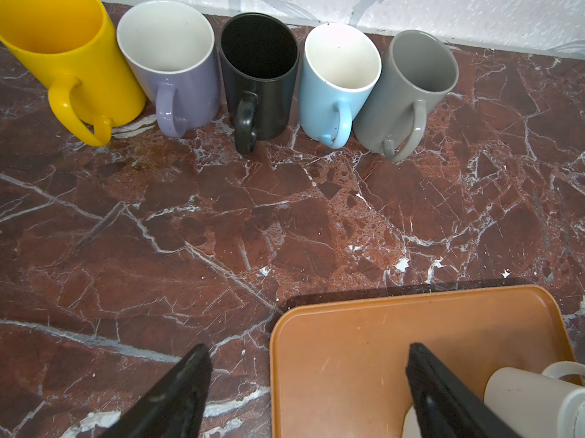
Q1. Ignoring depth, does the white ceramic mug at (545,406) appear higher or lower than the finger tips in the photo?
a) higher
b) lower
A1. b) lower

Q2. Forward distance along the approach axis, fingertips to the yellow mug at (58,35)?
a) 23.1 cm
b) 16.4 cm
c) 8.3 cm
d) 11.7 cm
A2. a) 23.1 cm

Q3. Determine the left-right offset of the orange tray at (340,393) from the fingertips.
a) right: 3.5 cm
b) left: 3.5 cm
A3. a) right: 3.5 cm

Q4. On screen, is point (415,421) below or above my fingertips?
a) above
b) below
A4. b) below

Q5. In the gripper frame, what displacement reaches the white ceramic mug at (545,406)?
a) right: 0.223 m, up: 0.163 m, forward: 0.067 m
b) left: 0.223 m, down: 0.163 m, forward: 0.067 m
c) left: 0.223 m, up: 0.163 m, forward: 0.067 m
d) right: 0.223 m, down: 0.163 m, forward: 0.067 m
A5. d) right: 0.223 m, down: 0.163 m, forward: 0.067 m

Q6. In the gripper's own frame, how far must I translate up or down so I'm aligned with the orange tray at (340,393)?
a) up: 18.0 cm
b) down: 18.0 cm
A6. b) down: 18.0 cm

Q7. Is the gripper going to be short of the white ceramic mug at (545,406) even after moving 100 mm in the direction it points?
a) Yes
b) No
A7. b) No

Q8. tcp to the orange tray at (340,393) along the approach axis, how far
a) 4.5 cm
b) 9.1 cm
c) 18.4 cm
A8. b) 9.1 cm

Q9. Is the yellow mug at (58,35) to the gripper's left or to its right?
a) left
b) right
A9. a) left

